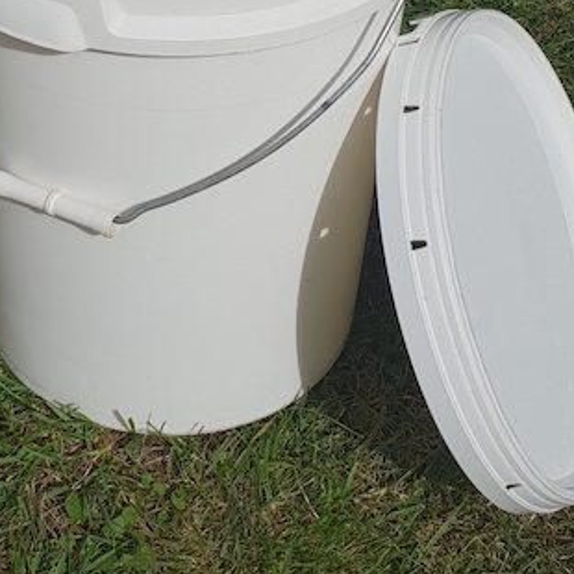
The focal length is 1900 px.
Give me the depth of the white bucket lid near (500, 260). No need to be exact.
It's 46 in away.
